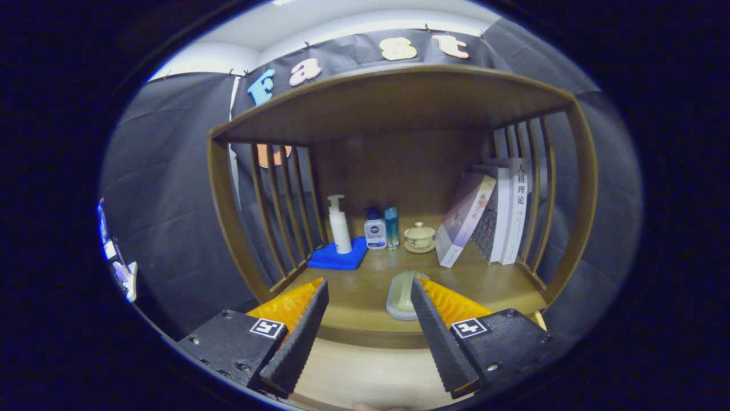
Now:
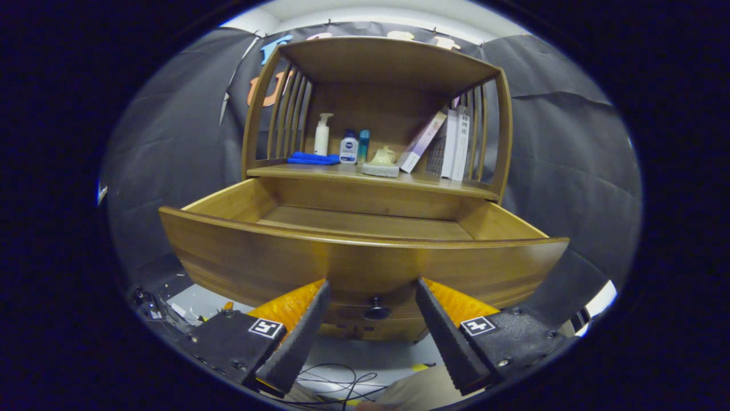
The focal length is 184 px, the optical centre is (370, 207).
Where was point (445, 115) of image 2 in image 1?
[494, 181]
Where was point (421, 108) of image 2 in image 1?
[454, 154]
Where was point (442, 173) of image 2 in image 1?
[491, 258]
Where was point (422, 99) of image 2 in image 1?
[454, 140]
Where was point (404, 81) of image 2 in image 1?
[424, 124]
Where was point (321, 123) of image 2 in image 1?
[333, 209]
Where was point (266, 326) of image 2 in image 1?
on the gripper
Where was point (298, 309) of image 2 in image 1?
on the gripper
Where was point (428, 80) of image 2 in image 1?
[458, 119]
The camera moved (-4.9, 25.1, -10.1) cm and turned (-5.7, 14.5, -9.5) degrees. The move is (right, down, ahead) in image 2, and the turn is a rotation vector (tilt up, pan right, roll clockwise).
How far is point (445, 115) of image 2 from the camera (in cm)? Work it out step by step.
In image 1: (494, 181)
Lens distortion: too large to triangulate
Estimated depth ≈ 45.1 cm
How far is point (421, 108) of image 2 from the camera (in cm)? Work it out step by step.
In image 1: (454, 154)
Lens distortion: too large to triangulate
Estimated depth ≈ 57.6 cm
